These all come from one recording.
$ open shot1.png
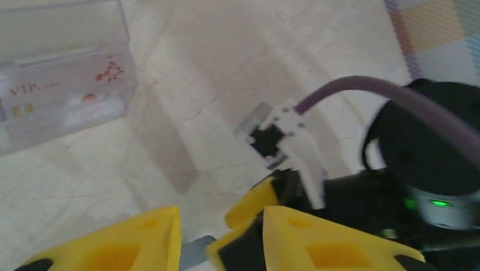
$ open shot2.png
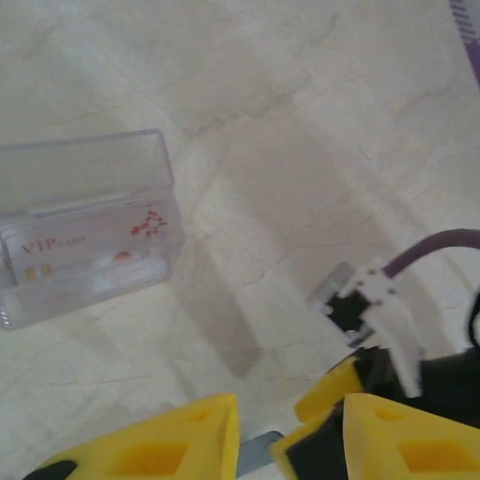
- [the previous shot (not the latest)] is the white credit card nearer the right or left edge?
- left
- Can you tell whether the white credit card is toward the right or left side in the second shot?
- left
